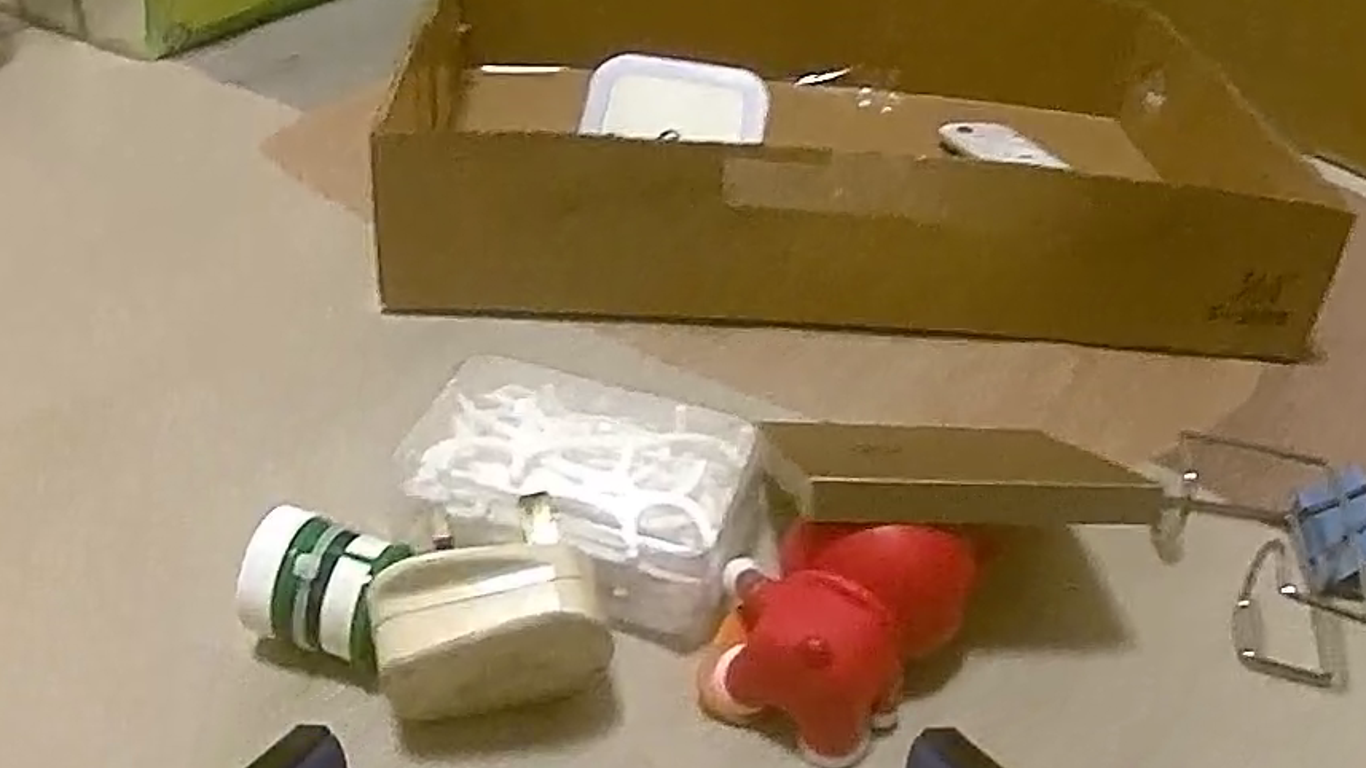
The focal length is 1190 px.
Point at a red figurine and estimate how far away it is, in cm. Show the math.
Pixel: (816, 639)
Endpoints: (799, 740), (868, 526)
Span in the image = √((868 − 799)² + (740 − 526)²) = 225 px
True span ≈ 4.9 cm
Distance from the camera = focal length × true span / span in the image = 1190 × 4.9 / 225 = 25.9 cm
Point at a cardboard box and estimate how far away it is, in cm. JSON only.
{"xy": [1180, 228], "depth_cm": 35.1}
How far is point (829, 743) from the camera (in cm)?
25.0
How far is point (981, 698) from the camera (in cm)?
26.9
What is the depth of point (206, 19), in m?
0.546
